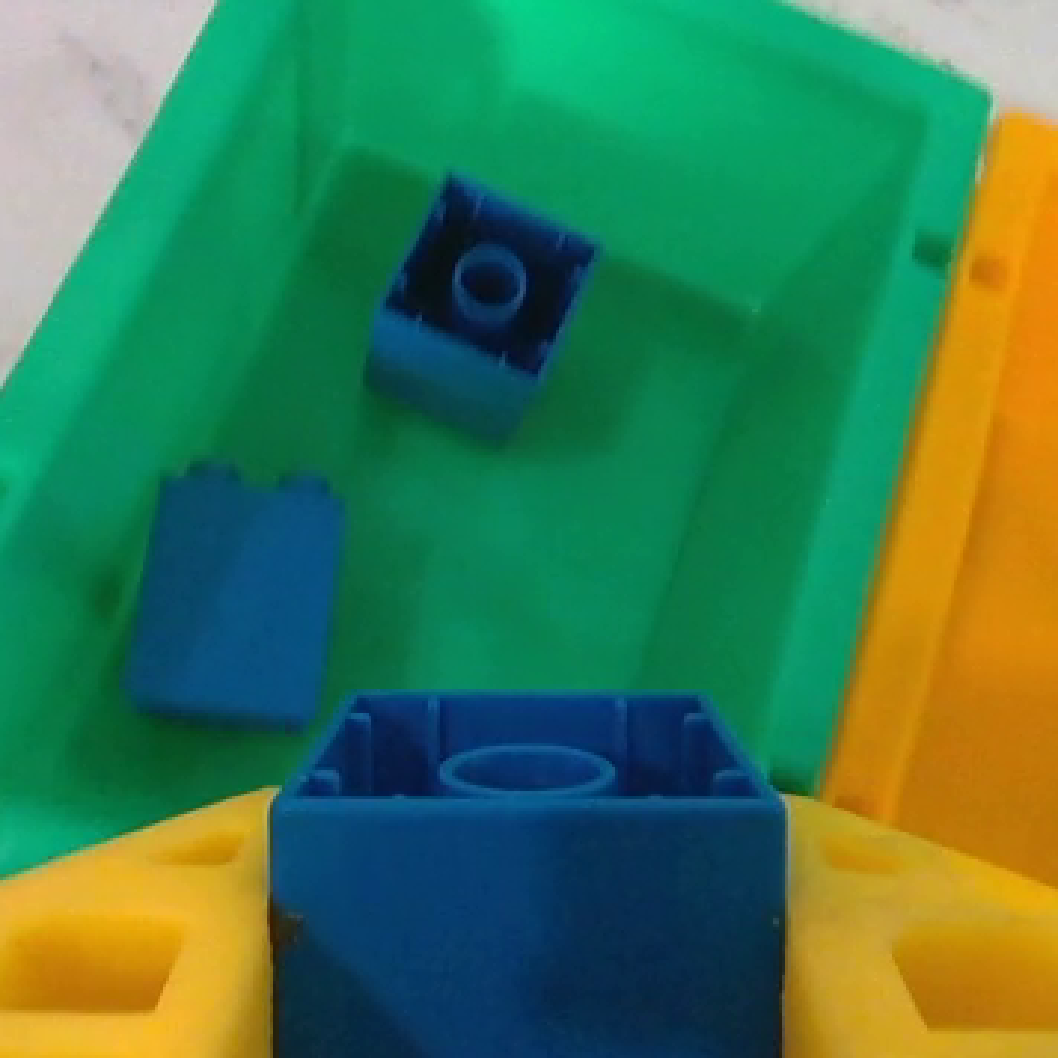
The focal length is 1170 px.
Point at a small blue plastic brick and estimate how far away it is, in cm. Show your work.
Location: (485, 289)
Endpoints: (429, 410), (525, 213)
Span in pixels = √((525 - 429)² + (410 - 213)²) = 219 px
Real span ≈ 4.3 cm
Distance = focal length × real span / span in pixels = 1170 × 4.3 / 219 = 23.0 cm
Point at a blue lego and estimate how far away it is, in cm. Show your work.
Location: (533, 887)
Endpoints: (274, 953), (783, 953)
Span in pixels = 783 - 274 = 509 px
Real span ≈ 3.1 cm
Distance = focal length × real span / span in pixels = 1170 × 3.1 / 509 = 7.1 cm
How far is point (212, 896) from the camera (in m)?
0.073
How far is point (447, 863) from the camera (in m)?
0.071
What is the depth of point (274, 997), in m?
0.075
